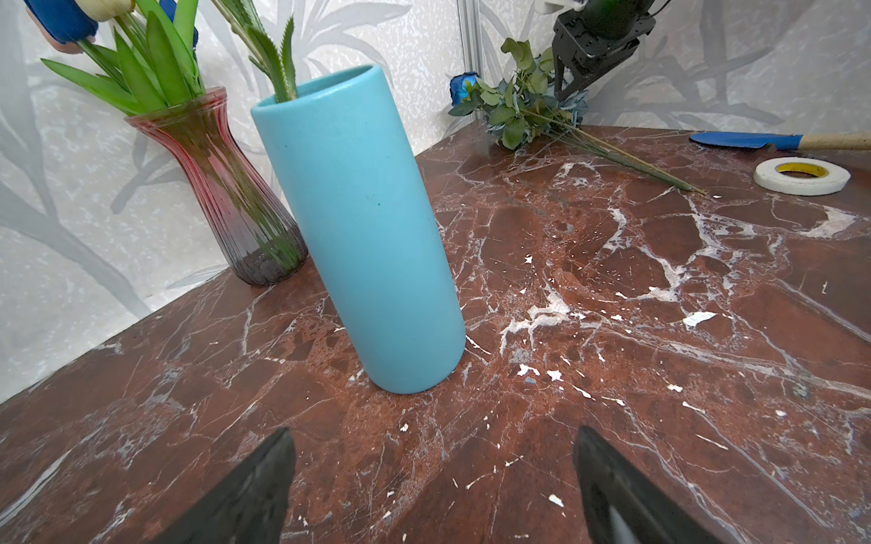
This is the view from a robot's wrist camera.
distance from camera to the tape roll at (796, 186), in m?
0.34
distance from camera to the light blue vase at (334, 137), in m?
0.15
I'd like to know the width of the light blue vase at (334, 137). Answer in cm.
8
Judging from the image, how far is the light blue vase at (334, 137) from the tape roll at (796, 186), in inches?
20
